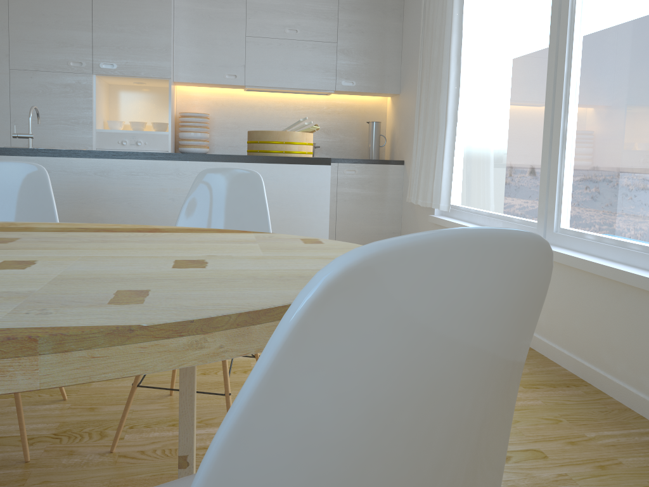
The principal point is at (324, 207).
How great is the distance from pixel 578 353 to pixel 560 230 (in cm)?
61

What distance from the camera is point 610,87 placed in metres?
2.51

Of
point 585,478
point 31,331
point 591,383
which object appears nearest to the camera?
point 31,331

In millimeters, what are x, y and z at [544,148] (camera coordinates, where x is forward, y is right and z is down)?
(2946, 1157, -312)

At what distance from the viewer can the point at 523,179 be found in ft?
10.5

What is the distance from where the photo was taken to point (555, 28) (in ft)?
9.41

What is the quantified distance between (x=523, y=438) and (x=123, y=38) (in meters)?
4.00

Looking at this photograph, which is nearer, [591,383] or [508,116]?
[591,383]

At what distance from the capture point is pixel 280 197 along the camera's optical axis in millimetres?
2980

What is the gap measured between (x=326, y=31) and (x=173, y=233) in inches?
148

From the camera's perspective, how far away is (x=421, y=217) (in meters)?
4.54

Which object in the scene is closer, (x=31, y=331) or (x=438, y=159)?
(x=31, y=331)

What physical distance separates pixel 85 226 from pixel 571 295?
6.95 ft

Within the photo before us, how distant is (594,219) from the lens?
260 centimetres

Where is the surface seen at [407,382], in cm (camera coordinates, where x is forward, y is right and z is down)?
(40, 6, 12)

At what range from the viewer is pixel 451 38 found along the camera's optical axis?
3818 millimetres

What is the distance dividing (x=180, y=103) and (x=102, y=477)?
3962 mm

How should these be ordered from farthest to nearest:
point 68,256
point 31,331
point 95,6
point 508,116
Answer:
point 95,6, point 508,116, point 68,256, point 31,331

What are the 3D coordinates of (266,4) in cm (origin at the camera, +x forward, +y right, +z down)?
(481, -50, -175)

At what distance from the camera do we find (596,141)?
2597mm

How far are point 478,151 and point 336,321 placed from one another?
11.8 ft

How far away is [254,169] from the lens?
9.65 feet

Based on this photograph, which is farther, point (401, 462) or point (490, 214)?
point (490, 214)
